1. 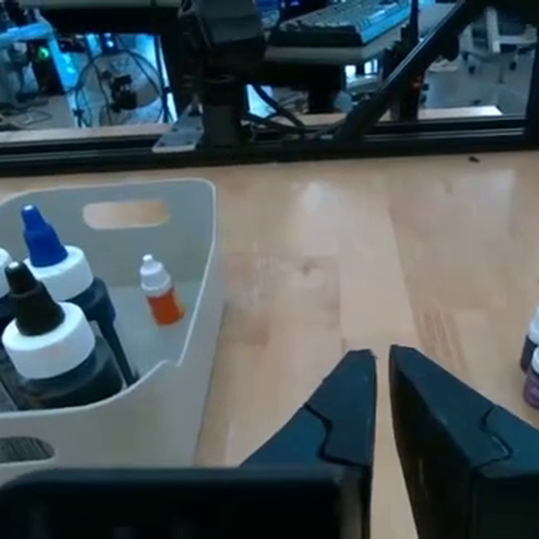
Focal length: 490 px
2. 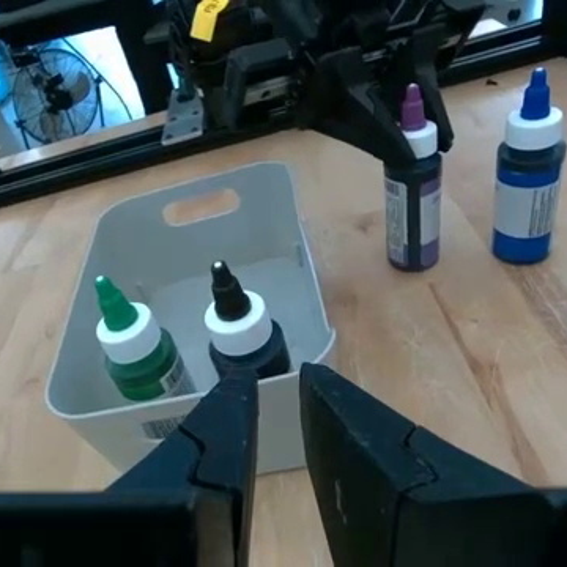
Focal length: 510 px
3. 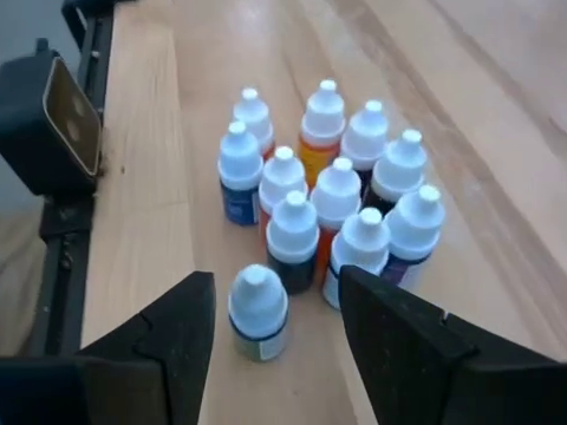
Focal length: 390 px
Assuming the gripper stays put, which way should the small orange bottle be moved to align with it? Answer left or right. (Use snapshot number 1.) Right.
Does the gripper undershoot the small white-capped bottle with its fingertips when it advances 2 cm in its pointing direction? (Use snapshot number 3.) No.
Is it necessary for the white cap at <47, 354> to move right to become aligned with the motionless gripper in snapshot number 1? Yes.
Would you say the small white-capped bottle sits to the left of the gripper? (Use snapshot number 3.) No.
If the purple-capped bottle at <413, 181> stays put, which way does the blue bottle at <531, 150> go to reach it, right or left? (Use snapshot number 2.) Left.
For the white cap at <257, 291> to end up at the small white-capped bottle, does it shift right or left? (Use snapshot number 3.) Right.
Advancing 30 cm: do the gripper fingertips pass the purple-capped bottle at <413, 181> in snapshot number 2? Yes.
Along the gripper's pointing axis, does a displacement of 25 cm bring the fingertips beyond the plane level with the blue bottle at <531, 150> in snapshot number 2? Yes.
